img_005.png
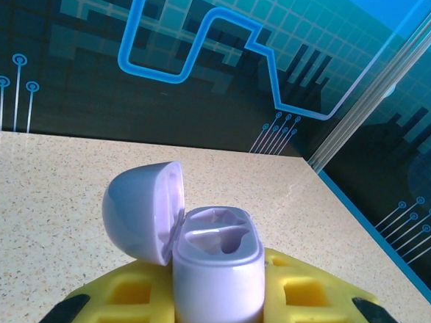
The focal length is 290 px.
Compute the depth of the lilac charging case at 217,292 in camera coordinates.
The lilac charging case at 217,292 sits about 0.055 m away.
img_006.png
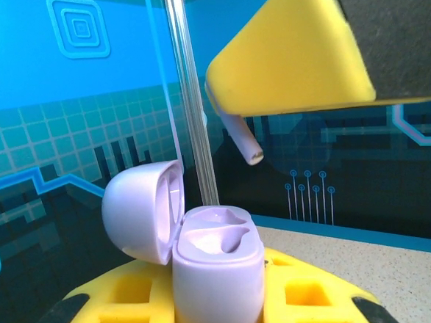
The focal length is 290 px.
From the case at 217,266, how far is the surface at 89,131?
About 0.602 m.
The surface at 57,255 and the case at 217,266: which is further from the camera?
The surface at 57,255 lies farther out.
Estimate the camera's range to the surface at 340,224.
0.707 m.
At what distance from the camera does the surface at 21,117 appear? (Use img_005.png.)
About 0.458 m.
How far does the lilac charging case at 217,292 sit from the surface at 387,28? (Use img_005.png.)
They're about 0.803 m apart.
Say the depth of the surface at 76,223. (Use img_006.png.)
About 0.568 m from the camera.
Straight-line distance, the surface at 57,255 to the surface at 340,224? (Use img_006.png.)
Just about 0.634 m.
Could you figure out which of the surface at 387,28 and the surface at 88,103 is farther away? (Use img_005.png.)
It's the surface at 387,28.
